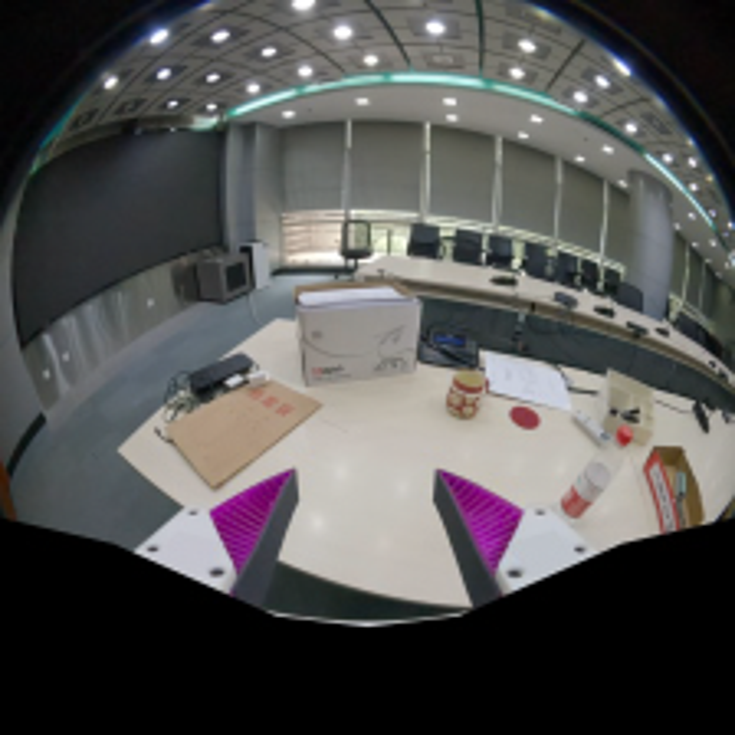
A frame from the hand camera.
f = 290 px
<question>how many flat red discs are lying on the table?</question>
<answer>just one</answer>
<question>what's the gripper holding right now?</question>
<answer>nothing, it's empty</answer>
<question>Checking: how far is the spot located at 467,395 from my camera right now? Reply in plain English.</question>
<answer>From the look of it, the spot located at 467,395 is 24.7 in from the camera.</answer>
<question>I'd like to know how much farther point 477,388 is than point 342,523 from where the camera is. Reply in plain English.</question>
<answer>Measured from the camera, point 477,388 sits behind point 342,523 by 7.9 in.</answer>
<question>I need to know: is the white table located at 362,444 nearer the camera than the white box located at 356,329 is? Write 1 for yes and 0 for no.</question>
<answer>1</answer>
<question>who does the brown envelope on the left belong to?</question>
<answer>i can't tell from the photo who owns it.</answer>
<question>Depth to the spot located at 241,428, please. Reply in plain English.</question>
<answer>The spot located at 241,428 lies at roughly 23.6 in from the camera.</answer>
